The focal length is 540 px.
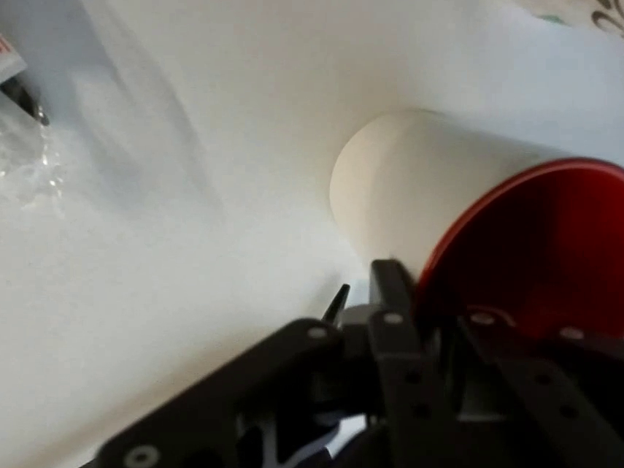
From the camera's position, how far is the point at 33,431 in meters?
0.258

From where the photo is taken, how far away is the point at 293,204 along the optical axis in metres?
0.246

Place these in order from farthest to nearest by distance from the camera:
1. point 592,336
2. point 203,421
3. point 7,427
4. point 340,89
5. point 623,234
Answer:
point 7,427 → point 340,89 → point 623,234 → point 592,336 → point 203,421

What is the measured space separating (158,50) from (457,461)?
7.20 inches

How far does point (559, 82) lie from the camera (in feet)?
0.845

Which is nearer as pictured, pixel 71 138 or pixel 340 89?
pixel 71 138

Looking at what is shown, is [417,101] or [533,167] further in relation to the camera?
[417,101]

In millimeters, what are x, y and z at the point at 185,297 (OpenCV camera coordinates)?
(-59, 30, 251)

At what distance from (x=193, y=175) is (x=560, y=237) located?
0.147 m

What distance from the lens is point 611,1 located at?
168 mm

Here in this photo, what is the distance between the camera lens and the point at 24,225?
0.713ft

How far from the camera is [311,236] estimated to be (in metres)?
0.256

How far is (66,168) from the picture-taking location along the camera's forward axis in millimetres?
212

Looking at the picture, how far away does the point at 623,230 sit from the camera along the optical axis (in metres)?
0.172

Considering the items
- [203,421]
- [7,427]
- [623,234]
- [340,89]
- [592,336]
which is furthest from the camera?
[7,427]

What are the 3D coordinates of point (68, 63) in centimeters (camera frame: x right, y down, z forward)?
(-9.0, -6.3, 19.8)

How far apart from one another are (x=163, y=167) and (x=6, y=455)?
0.545 ft

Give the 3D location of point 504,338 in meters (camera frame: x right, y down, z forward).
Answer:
(0.043, 0.024, 0.121)

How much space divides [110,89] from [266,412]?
0.505ft

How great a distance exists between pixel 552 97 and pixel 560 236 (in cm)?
9.4

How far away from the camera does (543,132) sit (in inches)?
10.49

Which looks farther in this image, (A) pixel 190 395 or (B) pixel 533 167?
(B) pixel 533 167
